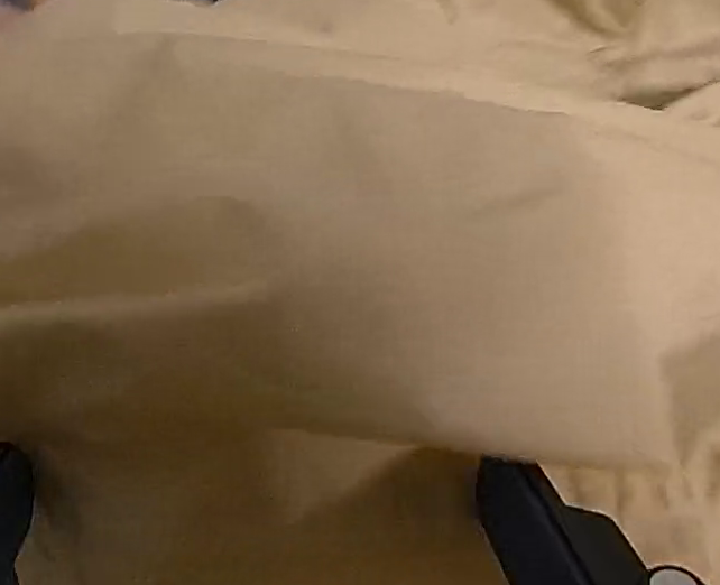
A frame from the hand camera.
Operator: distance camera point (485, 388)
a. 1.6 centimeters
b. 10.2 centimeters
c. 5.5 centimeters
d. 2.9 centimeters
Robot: b. 10.2 centimeters
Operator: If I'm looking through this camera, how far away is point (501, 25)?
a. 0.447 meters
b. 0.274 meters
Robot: b. 0.274 meters
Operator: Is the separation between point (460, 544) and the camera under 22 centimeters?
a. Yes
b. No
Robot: a. Yes
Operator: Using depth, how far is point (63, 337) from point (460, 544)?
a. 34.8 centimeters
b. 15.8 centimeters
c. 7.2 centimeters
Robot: c. 7.2 centimeters
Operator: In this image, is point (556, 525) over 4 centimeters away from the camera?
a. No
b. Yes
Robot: b. Yes
